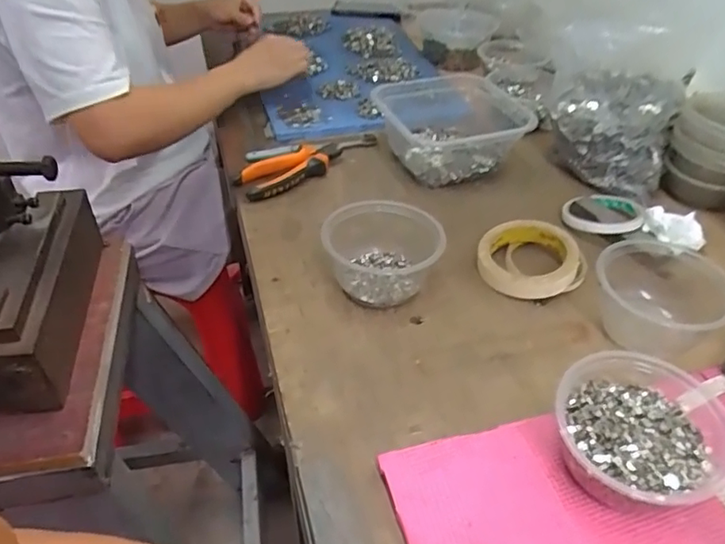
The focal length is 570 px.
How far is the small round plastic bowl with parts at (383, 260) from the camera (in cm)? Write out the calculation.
Opposite edges: (320, 241), (446, 241)
Physical span across the view ≈ 12.4 cm
Span in pixels = 446 − 320 = 126 px
Depth = focal length × physical span ÷ span in pixels = 570 × 12.4 ÷ 126 = 56.1 cm
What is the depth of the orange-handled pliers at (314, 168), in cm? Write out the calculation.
Opposite edges: (234, 184), (376, 137)
Physical span across the view ≈ 19.2 cm
Span in pixels = √((376 − 234)² + (184 − 137)²) = 150 px
Depth = focal length × physical span ÷ span in pixels = 570 × 19.2 ÷ 150 = 73.0 cm
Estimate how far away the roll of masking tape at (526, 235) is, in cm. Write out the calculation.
Opposite edges: (477, 266), (585, 266)
Physical span across the view ≈ 11.2 cm
Span in pixels = 585 − 477 = 108 px
Depth = focal length × physical span ÷ span in pixels = 570 × 11.2 ÷ 108 = 59.1 cm
